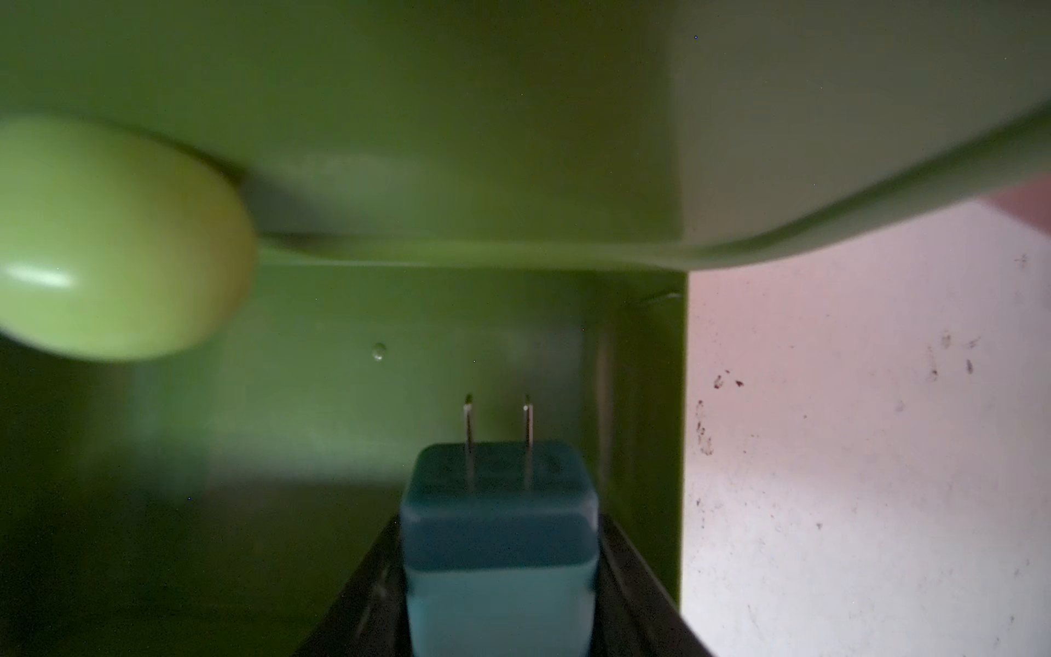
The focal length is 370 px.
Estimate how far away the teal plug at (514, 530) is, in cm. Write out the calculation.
Actual span ~ 4.0 cm
Edge pixels: (399, 530), (599, 530)
Span in the image = 599 - 399 = 200 px
Distance = focal length * actual span / span in the image = 370 * 4.0 / 200 = 7.4 cm
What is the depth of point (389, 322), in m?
0.146
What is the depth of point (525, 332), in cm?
14.8
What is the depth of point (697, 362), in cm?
15.5
